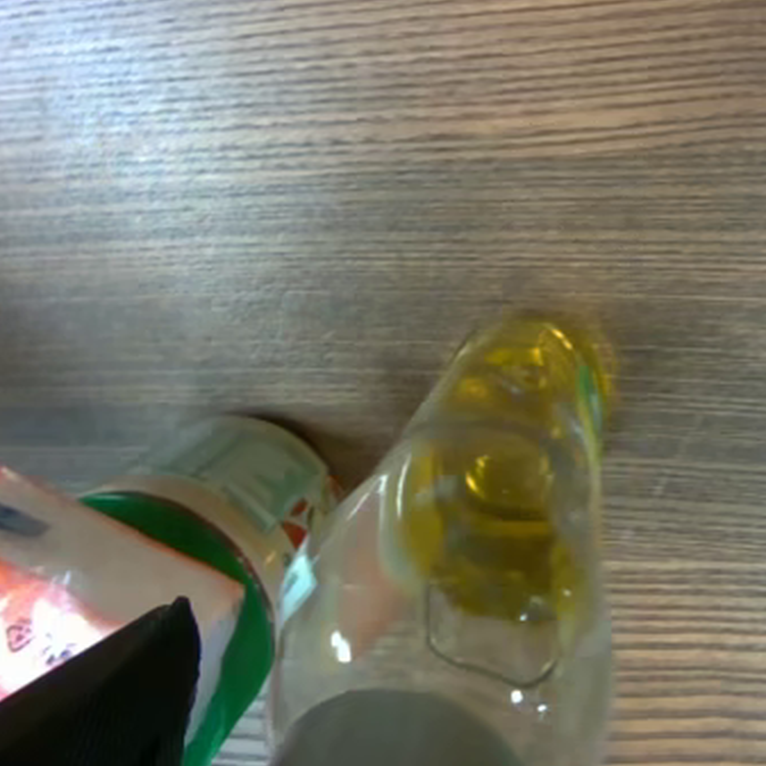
Question: How far does the hand need to go straight ahead to be even with the package located at <26, 576> in centimeters? Roughly is fine. Leave out the unit.
Answer: 2

Question: Sideways distance, fingertips to the package located at <26, 576> in centimeters? Roughly is fine. Leave out the unit. Positive means right.
Answer: -8

